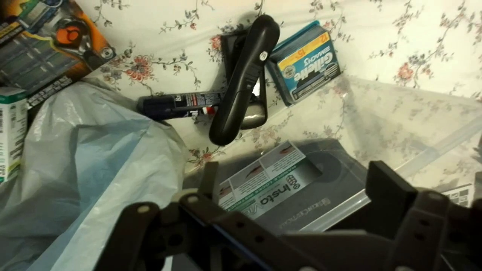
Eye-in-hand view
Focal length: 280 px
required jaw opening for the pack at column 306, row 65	10.0 cm
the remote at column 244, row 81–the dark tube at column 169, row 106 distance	11.6 cm
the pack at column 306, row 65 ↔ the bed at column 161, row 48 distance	21.0 cm
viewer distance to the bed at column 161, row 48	38.3 cm
